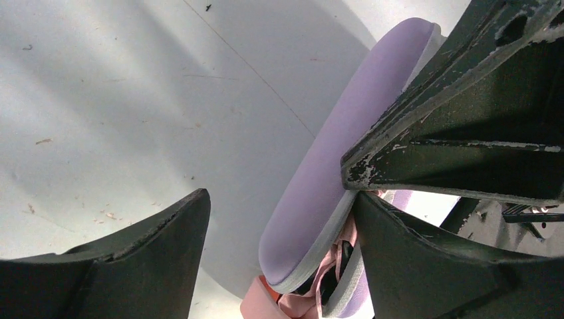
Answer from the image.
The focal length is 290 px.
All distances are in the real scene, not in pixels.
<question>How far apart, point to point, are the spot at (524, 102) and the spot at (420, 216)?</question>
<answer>approx. 0.156 meters</answer>
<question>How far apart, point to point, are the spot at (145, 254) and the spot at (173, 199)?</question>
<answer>approx. 0.106 meters</answer>
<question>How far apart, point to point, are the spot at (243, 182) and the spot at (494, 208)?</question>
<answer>approx. 0.232 meters</answer>
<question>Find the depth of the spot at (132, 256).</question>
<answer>approx. 0.073 meters</answer>
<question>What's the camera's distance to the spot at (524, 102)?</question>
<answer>approx. 0.101 meters</answer>
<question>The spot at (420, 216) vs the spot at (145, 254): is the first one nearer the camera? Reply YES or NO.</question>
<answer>NO</answer>
